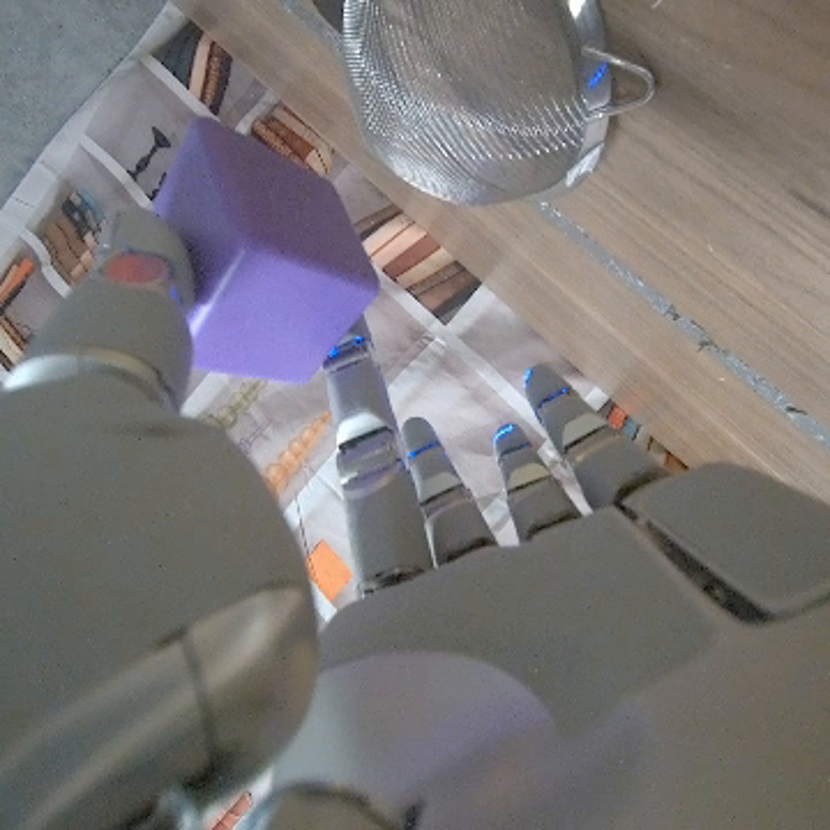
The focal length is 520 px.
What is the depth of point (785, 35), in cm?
14.3
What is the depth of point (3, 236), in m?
0.78
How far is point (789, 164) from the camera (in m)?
0.17
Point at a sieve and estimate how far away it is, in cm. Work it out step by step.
Location: (471, 93)
Endpoints: (353, 103), (644, 103)
Size in pixels = 644 − 353 = 291 px
Physical size ≈ 11.9 cm
Distance = focal length × physical size ÷ size in pixels = 520 × 11.9 ÷ 291 = 21.3 cm
